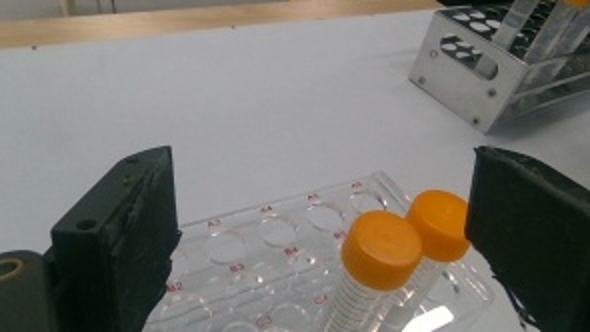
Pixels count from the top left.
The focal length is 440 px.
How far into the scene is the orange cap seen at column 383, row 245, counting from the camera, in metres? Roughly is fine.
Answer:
About 0.12 metres from the camera.
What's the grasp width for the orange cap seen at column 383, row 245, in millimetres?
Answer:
That'd be about 20 millimetres.
